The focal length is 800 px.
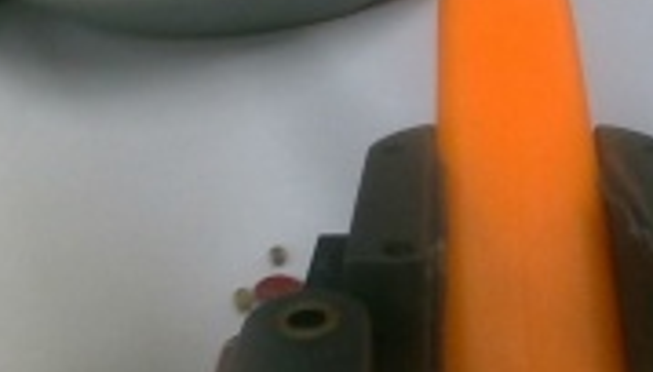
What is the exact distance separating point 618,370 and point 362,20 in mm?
208

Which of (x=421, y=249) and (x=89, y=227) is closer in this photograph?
(x=421, y=249)

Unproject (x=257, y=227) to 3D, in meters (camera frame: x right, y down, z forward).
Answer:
(-0.018, 0.011, 0.220)

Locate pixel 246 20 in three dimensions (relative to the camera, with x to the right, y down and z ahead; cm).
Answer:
(-2.6, -5.5, 26.6)

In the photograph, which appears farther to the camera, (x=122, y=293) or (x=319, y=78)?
(x=319, y=78)

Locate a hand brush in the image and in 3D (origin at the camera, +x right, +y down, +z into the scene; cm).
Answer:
(519, 162), at (2.1, -0.3, 8.5)

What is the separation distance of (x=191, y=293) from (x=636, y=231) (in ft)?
0.486

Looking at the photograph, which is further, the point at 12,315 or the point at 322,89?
the point at 322,89

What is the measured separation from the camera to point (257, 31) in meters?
0.273

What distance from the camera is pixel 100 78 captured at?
272 mm

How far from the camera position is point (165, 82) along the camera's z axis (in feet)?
0.873

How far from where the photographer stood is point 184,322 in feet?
0.670

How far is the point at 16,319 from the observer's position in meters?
0.214

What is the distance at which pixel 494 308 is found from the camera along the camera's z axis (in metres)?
0.082

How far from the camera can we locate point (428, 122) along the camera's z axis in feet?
0.773

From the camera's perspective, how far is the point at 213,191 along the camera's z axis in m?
0.232

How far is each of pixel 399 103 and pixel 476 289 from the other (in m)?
0.163
